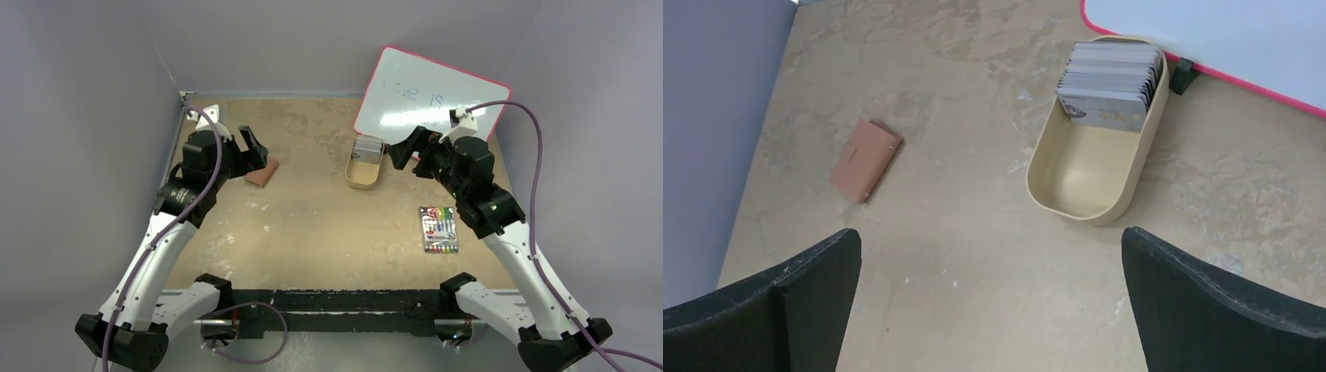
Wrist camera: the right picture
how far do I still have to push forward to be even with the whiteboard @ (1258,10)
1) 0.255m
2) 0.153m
1

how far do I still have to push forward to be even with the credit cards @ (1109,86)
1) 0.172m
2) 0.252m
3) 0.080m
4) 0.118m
2

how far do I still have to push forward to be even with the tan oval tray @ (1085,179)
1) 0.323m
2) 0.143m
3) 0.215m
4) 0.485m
3

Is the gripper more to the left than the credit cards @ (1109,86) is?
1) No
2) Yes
2

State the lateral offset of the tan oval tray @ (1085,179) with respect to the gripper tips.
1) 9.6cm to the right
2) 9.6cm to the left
1

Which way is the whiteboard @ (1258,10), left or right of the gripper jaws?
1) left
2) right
2

